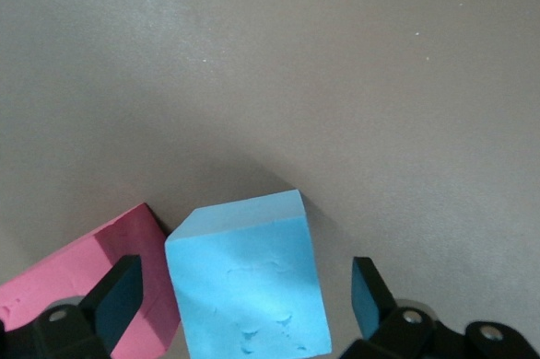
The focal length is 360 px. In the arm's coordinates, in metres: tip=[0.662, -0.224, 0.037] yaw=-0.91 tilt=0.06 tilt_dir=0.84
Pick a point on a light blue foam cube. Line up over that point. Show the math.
Light blue foam cube: at (248, 286)
Spot straight below the gripper: (246, 276)
Error right in the picture ~ 0.002 m
Error up in the picture ~ 0.002 m
Picture right, in the arm's axes = (cos(yaw), sin(yaw)) = (cos(-0.91), sin(-0.91)) = (0.614, -0.790)
Picture up, in the arm's axes = (-sin(yaw), cos(yaw)) = (0.790, 0.614)
Move = error right * picture right + error up * picture up = 0.002 * (0.614, -0.790) + 0.002 * (0.790, 0.614) = (0.003, 0.000) m
Goal = tip + move = (0.662, -0.224) + (0.003, 0.000) = (0.665, -0.224) m
Distance to move = sqrt(0.003**2 + 0.000**2) = 0.003 m
Already lined up (within 0.02 m)? 0.003 < 0.02, so yes
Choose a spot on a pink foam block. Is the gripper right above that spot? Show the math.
Pink foam block: at (73, 272)
Spot straight below the gripper: (246, 276)
Error right in the picture ~ -0.071 m
Error up in the picture ~ 0.010 m
Picture right, in the arm's axes = (cos(yaw), sin(yaw)) = (cos(-0.91), sin(-0.91)) = (0.614, -0.790)
Picture up, in the arm's axes = (-sin(yaw), cos(yaw)) = (0.790, 0.614)
Move = error right * picture right + error up * picture up = -0.071 * (0.614, -0.790) + 0.010 * (0.790, 0.614) = (-0.036, 0.062) m
Goal = tip + move = (0.662, -0.224) + (-0.036, 0.062) = (0.626, -0.162) m
Distance to move = sqrt((-0.036)**2 + 0.062**2) = 0.072 m
Lined up (within 0.02 m)? 0.072 >= 0.02, so no
